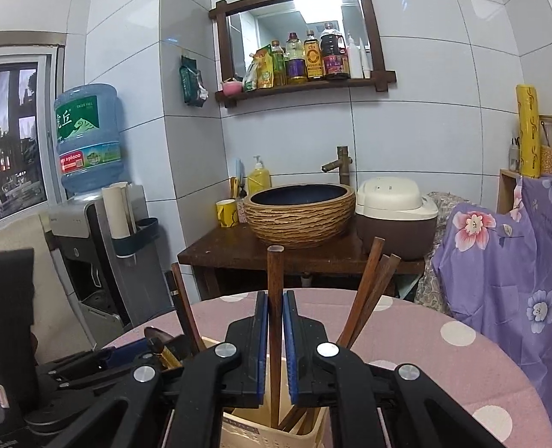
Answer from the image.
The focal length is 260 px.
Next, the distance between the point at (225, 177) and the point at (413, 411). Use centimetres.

Somewhere around 122.3 centimetres.

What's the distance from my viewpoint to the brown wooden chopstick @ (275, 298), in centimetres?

11.8 centimetres or so.

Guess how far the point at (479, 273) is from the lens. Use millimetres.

It's 531 millimetres away.

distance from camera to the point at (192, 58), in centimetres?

Roughly 90.8 centimetres from the viewpoint.

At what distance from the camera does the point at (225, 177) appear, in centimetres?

Roughly 120.9 centimetres from the viewpoint.

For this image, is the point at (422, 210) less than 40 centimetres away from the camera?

no

